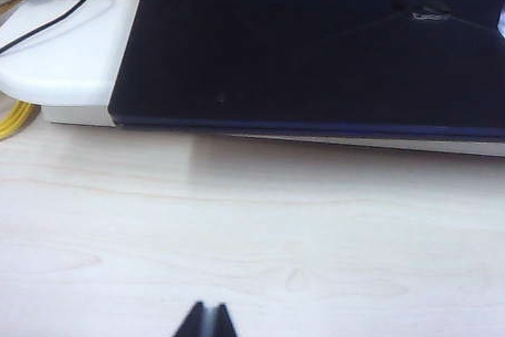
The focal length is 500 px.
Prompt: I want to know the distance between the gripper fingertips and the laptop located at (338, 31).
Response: It measures 23.0 centimeters.

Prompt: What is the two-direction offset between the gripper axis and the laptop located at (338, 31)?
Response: Move the gripper 5.5 centimeters to the right and 2.5 centimeters down.

